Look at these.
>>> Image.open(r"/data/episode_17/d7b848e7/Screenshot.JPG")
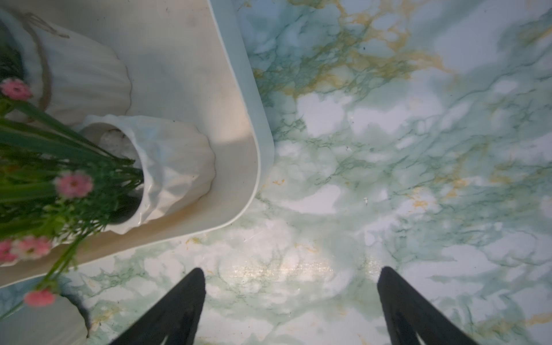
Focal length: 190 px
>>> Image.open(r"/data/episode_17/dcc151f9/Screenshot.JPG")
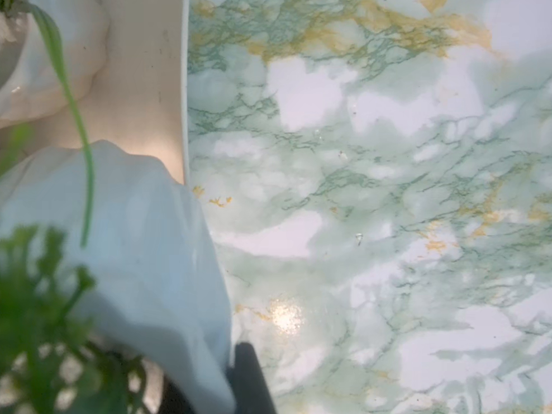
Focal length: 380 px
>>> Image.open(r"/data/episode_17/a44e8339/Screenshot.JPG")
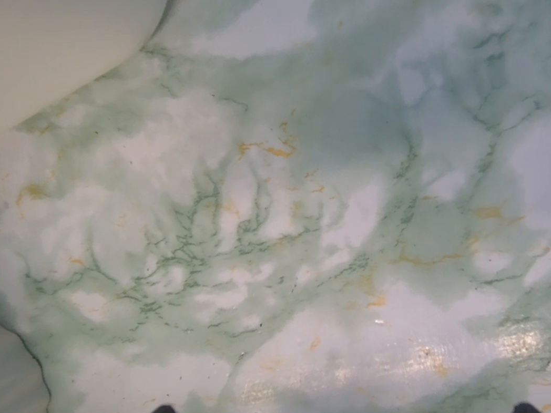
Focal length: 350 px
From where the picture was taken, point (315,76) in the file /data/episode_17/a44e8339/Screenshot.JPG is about 156 mm away.
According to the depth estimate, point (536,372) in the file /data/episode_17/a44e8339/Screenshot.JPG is 138 mm from the camera.
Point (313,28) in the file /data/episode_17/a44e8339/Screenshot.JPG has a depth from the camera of 154 mm.
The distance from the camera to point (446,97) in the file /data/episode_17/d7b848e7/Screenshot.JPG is 179 mm.
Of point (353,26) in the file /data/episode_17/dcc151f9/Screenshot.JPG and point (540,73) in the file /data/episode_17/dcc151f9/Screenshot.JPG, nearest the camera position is point (353,26) in the file /data/episode_17/dcc151f9/Screenshot.JPG.
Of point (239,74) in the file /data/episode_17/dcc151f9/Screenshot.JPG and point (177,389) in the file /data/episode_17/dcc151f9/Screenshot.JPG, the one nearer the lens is point (177,389) in the file /data/episode_17/dcc151f9/Screenshot.JPG.
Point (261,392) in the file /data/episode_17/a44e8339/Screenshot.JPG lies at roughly 186 mm from the camera.
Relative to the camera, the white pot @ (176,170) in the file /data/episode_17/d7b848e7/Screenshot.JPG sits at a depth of 160 mm.
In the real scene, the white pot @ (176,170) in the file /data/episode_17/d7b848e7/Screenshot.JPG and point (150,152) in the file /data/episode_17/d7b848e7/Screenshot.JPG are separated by 24 mm, point to point.
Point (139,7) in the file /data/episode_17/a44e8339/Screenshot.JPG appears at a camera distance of 156 mm.
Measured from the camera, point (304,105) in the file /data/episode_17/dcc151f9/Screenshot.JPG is 232 mm away.
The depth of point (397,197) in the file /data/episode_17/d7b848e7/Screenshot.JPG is 197 mm.
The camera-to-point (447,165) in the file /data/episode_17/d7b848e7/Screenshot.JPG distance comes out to 187 mm.
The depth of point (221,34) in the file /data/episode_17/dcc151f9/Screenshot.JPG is 207 mm.
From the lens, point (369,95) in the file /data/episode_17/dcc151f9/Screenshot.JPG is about 240 mm away.
